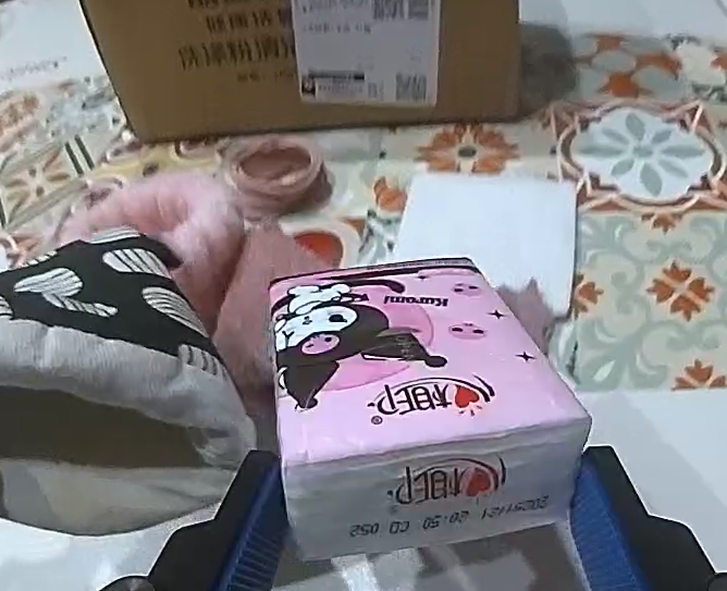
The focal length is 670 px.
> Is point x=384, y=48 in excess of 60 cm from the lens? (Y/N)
N.
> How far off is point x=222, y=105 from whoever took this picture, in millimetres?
Roughly 359 mm.
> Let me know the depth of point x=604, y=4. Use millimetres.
Roughly 440 mm.
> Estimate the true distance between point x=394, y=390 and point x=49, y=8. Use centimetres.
Roughly 75.6 cm.
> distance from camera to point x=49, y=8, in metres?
Roughly 0.670 m.
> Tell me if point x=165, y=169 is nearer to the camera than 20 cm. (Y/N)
N.
